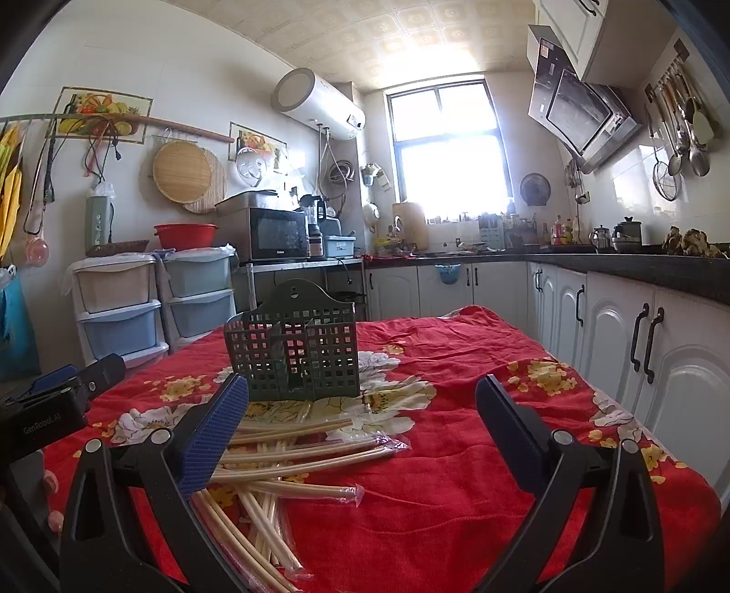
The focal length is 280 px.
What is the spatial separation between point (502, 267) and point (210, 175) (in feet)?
6.427

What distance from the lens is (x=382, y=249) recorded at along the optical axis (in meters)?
2.617

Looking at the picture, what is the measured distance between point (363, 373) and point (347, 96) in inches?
114.43

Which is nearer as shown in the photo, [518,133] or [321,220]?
[321,220]

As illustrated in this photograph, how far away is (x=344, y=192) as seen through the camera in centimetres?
241.2

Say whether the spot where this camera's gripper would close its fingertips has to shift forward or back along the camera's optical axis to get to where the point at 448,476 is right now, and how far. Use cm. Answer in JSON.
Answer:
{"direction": "forward", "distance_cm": 5.9}

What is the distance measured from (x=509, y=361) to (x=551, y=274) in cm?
96.1

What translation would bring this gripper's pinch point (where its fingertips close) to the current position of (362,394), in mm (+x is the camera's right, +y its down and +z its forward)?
(-1, 92, 238)

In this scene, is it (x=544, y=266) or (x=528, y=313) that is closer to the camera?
(x=544, y=266)

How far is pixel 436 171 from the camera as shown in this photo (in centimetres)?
249.8

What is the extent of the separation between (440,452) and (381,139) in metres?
2.987

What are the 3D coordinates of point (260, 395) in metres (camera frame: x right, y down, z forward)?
(-0.139, 0.129, 0.350)

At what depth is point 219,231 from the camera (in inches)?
51.10

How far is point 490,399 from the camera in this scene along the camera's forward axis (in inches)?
3.62

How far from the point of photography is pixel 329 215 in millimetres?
2190

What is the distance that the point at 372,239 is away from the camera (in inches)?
103.37

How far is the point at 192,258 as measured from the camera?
91.7cm

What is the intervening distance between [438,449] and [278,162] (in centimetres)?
211.8

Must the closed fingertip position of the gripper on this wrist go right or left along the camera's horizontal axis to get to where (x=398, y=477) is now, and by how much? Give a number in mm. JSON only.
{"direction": "right", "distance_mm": 29}

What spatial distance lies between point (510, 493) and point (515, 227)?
242.2 cm

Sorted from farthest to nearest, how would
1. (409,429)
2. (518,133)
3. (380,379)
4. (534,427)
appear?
(518,133)
(380,379)
(409,429)
(534,427)

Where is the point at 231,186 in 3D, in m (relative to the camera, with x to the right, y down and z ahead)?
(-0.800, -0.699, 1.481)

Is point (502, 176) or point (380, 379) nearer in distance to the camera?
point (380, 379)

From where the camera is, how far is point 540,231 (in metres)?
1.997

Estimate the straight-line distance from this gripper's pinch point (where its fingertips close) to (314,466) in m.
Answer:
0.133

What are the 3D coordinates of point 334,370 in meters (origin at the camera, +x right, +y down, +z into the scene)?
(-0.035, 0.089, 0.350)

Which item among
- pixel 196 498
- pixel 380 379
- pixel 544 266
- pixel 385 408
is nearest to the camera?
pixel 196 498
